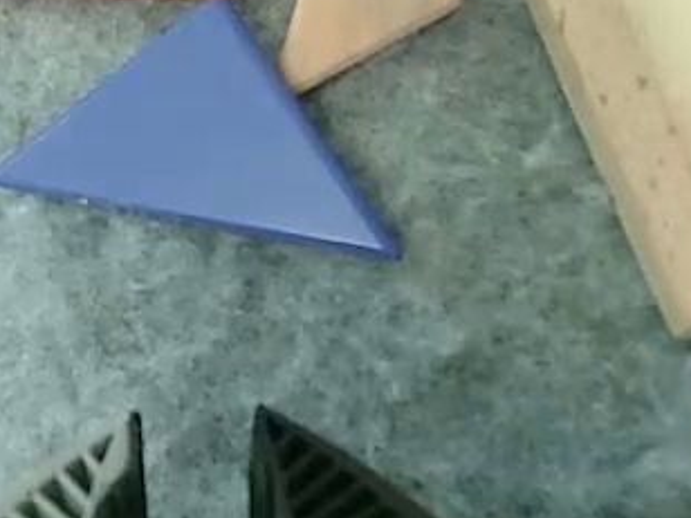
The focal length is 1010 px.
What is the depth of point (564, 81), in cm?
15.8
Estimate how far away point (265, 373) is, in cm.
15.5
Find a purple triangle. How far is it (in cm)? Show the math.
Location: (194, 142)
Opposite edges: (192, 222), (230, 6)
Size in pixels = √((230 - 192)² + (222 - 6)²) = 219 px
Real size ≈ 3.3 cm
Distance = focal length · real size / size in pixels = 1010 · 3.3 / 219 = 15.2 cm
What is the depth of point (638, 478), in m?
0.143
